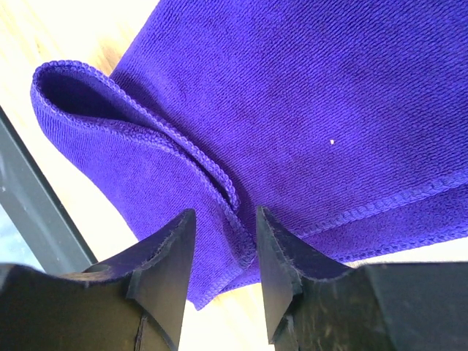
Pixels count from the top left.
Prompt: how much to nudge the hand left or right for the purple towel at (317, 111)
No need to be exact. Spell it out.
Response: four centimetres right

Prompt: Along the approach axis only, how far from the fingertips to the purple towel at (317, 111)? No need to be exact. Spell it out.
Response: two centimetres

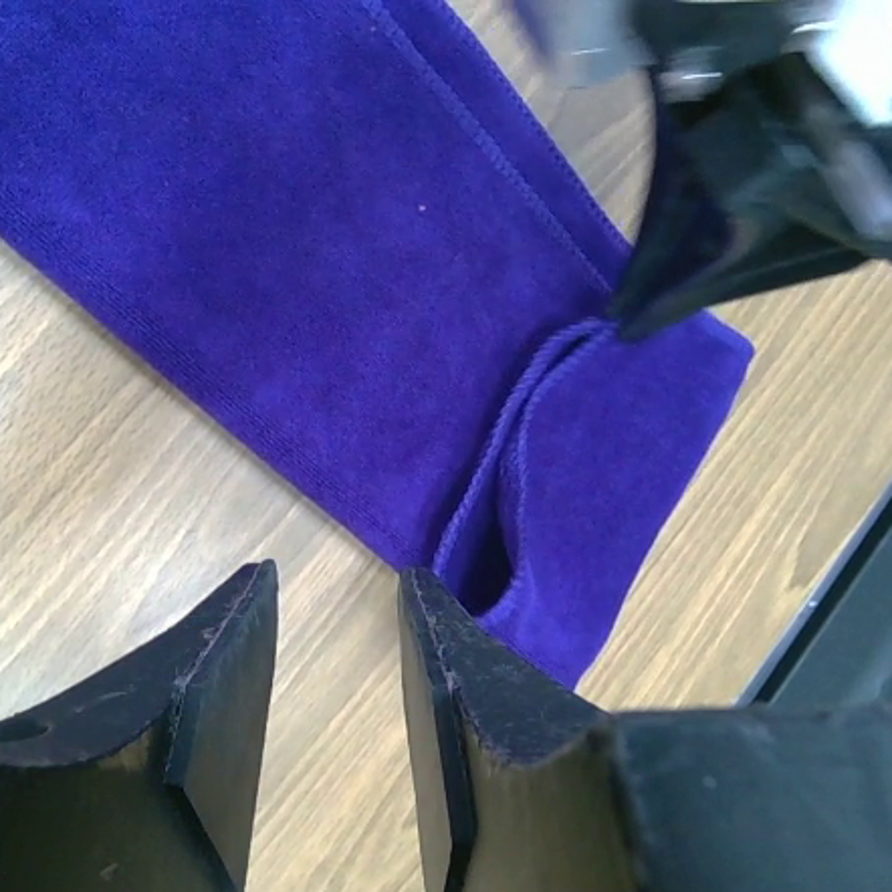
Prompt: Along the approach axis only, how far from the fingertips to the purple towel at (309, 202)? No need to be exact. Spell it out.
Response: fifteen centimetres

